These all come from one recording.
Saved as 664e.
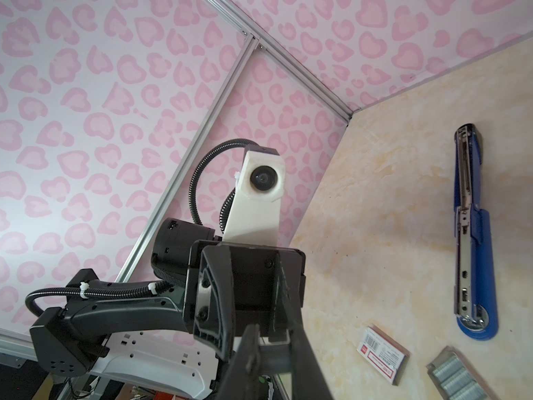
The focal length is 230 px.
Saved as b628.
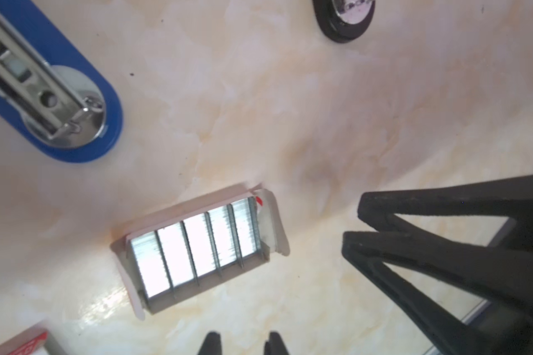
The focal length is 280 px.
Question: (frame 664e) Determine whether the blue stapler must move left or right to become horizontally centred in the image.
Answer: Left.

